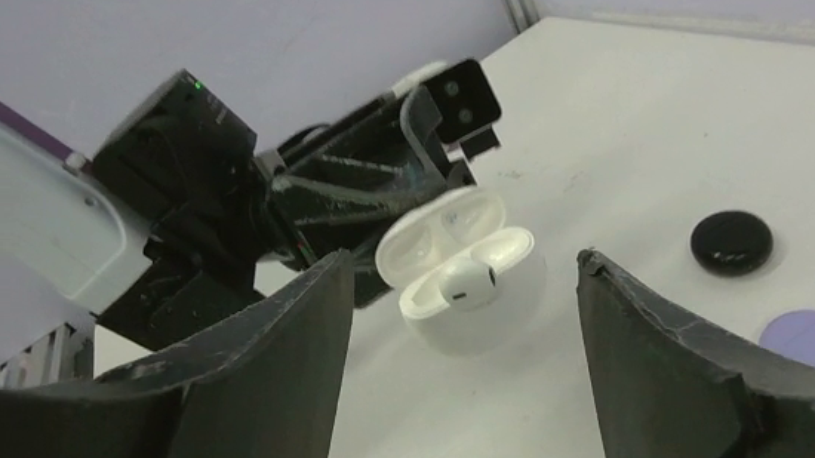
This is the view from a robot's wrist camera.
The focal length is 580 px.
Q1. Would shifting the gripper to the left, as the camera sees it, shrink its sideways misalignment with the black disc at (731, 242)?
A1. no

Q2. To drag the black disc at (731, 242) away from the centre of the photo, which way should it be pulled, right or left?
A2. right

